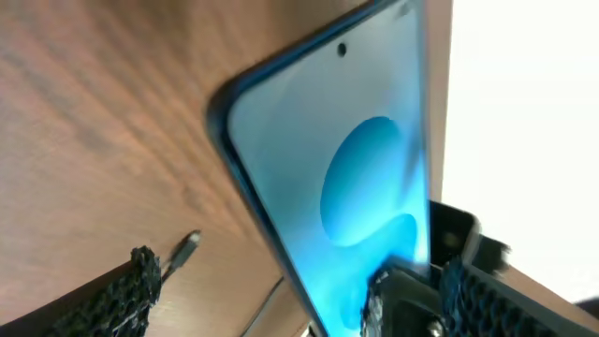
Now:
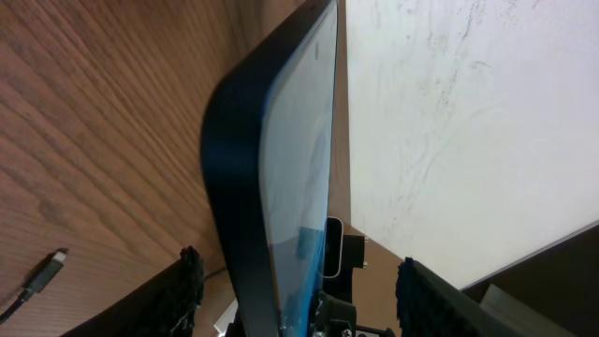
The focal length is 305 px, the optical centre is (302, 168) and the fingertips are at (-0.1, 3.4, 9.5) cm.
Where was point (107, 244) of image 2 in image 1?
[228, 229]
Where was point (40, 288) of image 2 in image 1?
[181, 264]
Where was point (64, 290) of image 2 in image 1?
[194, 268]
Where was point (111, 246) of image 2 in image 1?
[232, 231]
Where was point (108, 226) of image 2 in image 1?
[230, 211]
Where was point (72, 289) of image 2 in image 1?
[201, 268]
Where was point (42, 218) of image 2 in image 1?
[183, 202]
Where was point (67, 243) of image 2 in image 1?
[200, 226]
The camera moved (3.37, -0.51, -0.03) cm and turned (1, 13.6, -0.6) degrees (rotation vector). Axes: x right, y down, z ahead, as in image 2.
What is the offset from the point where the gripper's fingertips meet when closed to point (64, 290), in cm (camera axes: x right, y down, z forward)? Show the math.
Match in image 1: (194, 268)
Lens distortion: small, but the point shifts too little to triangulate reliably
Depth by eye ≈ 24.8 cm
Right of the camera ≈ -19.6 cm
Down from the camera ≈ 10.0 cm
From the fingertips = (right, down, depth) - fingertips = (-19.6, 10.0, 24.8) - (-0.1, 3.4, 9.5) = (-19.5, 6.6, 15.3) cm
Would the fingertips close on that exact spot? no
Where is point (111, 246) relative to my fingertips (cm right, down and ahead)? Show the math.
Match in image 1: (232, 231)
Lens distortion: small, but the point shifts too little to triangulate reliably
Depth by eye ≈ 26.4 cm
Right of the camera ≈ -16.7 cm
Down from the camera ≈ 6.8 cm
From the fingertips = (right, down, depth) - fingertips = (-16.7, 6.8, 26.4) - (-0.1, 3.4, 9.5) = (-16.6, 3.4, 16.9) cm
Would the fingertips close on that exact spot? no
